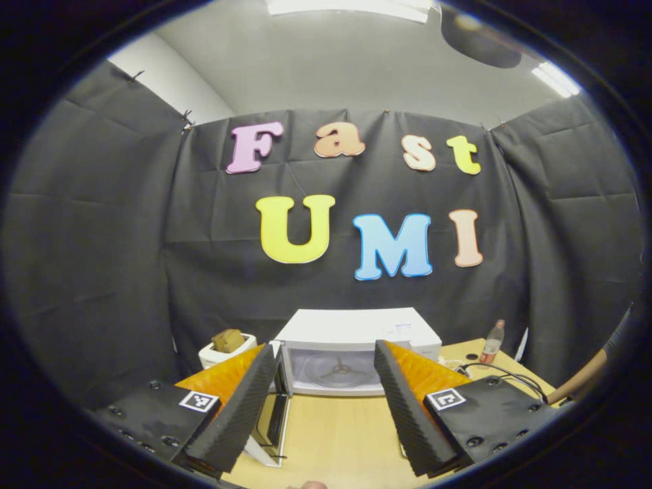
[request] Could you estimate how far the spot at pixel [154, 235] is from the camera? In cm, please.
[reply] It's 80.5 cm away.
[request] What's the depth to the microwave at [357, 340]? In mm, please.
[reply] Approximately 497 mm.
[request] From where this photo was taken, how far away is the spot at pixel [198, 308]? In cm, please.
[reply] Close to 86.0 cm.
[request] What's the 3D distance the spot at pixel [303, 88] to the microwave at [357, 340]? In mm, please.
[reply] ~2958 mm
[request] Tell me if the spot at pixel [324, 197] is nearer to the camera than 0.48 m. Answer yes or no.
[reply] no
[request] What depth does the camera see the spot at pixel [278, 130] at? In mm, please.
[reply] Maybe 1049 mm.
